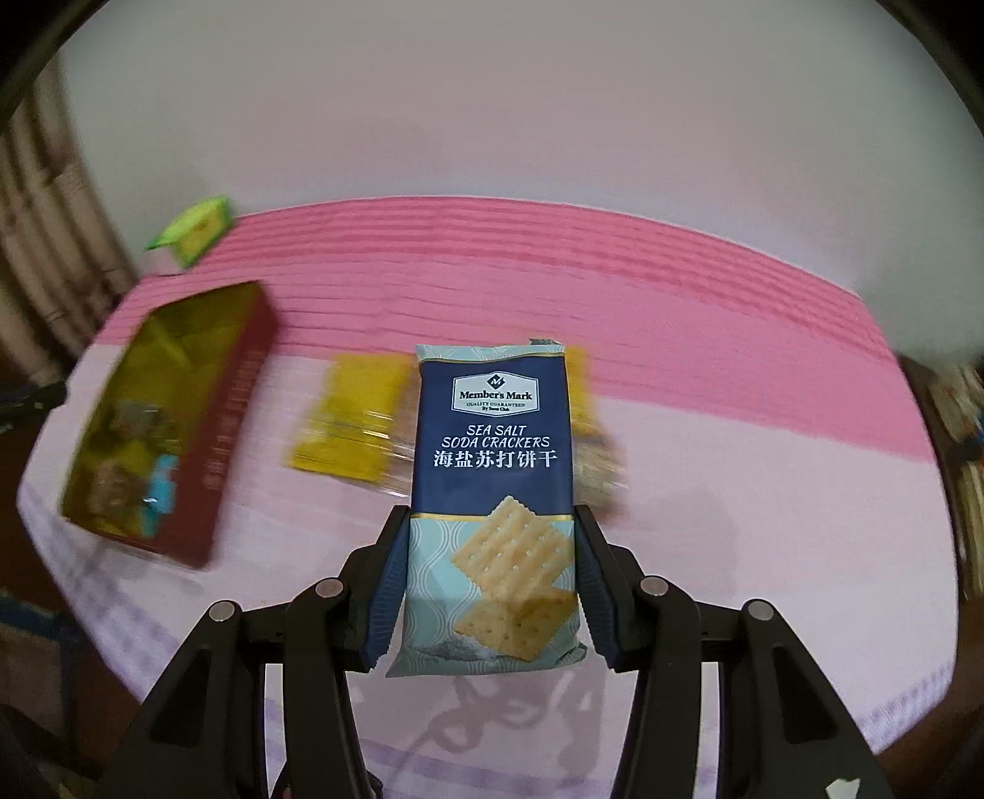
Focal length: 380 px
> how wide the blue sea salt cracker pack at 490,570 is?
4.8 cm
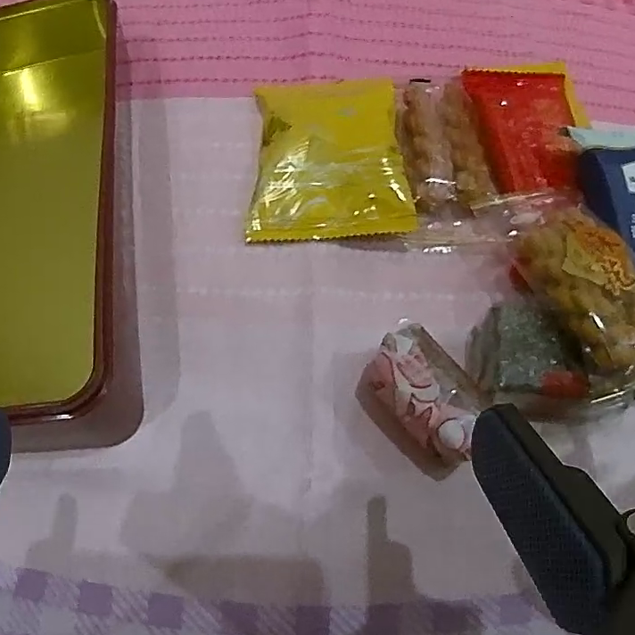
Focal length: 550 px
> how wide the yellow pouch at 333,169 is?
6.4 cm
